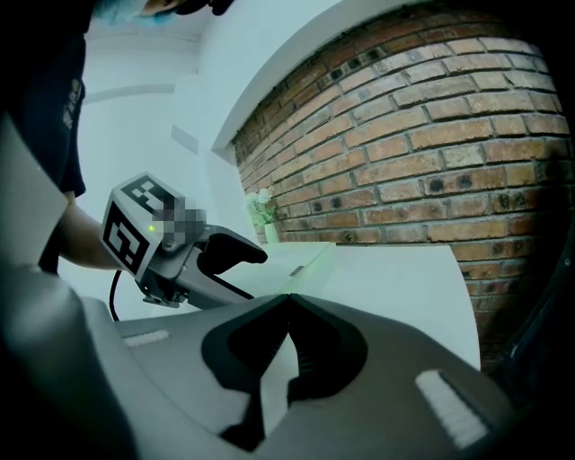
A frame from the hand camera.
Operator: Figure out the depth difference between pixel (209, 197) and the closer pixel (399, 195)
Don't use digits.
Robot: Forty-four centimetres
Operator: Estimate the distance from the camera to pixel (355, 158). Don't use digits.
Robot: Thirty-four centimetres
Operator: i need the depth for pixel (184, 290)
Don't use digits.
Robot: Ten centimetres
